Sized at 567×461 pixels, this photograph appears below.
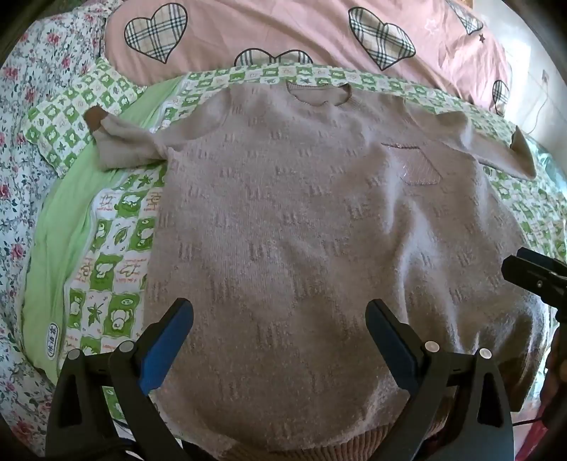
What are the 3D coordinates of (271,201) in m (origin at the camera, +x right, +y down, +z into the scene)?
(-0.008, -0.039, 0.228)

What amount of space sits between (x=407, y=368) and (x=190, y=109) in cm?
50.1

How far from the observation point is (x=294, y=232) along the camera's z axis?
205 millimetres

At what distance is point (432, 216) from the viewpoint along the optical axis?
22.1 cm

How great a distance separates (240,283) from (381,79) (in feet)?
2.03

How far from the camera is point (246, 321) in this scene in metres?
0.16

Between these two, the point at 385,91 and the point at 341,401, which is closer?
the point at 341,401

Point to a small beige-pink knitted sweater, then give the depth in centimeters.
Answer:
(300, 227), 20.8 centimeters

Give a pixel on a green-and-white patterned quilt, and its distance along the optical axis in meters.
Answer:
(117, 255), 0.200 meters

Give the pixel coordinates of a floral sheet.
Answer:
[21, 159]

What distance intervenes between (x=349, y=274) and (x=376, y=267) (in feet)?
0.08

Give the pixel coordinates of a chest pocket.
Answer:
(414, 165)

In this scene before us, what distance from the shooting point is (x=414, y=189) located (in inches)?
9.52

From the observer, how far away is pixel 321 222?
0.690 feet

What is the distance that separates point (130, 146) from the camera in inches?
11.32

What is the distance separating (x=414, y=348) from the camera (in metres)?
0.06

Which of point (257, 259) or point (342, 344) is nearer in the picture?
point (342, 344)

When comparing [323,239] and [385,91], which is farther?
[385,91]

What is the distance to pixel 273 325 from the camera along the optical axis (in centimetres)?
15.5

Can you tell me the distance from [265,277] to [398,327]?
118 mm

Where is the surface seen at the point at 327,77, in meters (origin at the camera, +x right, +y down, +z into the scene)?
(0.118, -0.395, 0.420)
